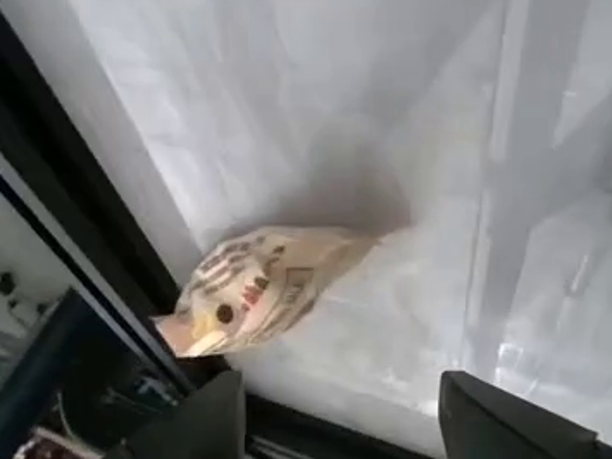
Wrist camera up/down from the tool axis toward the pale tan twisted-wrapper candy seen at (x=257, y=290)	up
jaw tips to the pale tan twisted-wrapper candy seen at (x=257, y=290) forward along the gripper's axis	0.7 cm
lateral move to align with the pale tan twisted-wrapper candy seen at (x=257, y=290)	left 1.9 cm
